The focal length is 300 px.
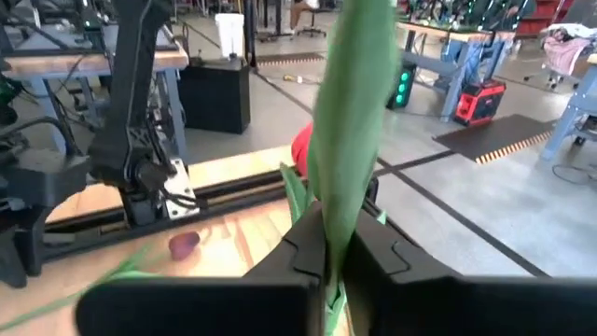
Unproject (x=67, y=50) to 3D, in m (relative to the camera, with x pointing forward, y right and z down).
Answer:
(1.466, -1.112, -0.559)

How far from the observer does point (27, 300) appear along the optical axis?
39.8 centimetres

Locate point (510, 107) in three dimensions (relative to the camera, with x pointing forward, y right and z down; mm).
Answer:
(3441, 2425, -664)

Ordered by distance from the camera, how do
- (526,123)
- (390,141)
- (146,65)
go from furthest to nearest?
(526,123), (390,141), (146,65)

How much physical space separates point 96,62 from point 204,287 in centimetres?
175.9

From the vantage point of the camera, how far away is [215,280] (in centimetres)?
3.7

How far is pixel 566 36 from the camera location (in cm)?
391.5

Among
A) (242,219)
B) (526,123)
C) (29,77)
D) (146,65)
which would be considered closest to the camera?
(146,65)

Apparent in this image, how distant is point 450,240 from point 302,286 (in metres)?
1.875

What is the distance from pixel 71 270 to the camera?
0.438 m

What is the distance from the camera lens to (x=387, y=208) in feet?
6.151

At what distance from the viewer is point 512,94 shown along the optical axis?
12.590 feet

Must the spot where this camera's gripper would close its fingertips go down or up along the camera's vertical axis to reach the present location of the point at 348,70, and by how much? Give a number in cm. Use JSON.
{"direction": "up", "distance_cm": 4.0}

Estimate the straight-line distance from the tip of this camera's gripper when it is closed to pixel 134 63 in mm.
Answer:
413

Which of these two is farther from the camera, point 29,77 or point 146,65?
point 29,77

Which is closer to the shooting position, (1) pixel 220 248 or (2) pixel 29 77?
(1) pixel 220 248

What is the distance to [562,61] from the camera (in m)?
3.865

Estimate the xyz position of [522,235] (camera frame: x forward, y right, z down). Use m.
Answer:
(1.724, 1.285, 0.395)

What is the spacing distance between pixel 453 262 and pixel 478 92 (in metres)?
1.911

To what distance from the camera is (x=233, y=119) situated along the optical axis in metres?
2.554

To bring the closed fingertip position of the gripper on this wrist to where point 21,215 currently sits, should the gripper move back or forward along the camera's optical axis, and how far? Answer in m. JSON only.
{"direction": "forward", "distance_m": 0.188}

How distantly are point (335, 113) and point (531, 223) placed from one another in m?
2.255

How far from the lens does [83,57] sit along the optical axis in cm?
143.3

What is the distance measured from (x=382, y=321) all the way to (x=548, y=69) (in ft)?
20.601

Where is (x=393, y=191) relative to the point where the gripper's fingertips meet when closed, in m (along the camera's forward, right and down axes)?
(1.911, 0.624, 0.150)

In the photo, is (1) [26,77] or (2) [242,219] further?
(1) [26,77]

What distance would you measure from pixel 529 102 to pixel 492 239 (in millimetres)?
2818
